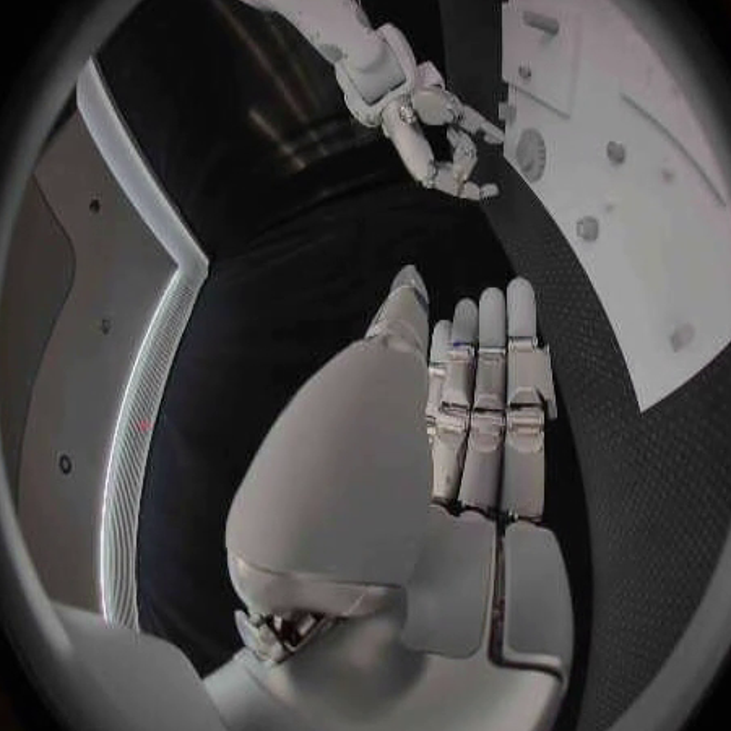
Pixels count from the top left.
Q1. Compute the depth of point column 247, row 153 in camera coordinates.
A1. 3.5 feet

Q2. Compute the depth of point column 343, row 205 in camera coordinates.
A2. 4.4 feet

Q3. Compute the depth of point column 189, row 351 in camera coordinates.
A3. 4.0 feet

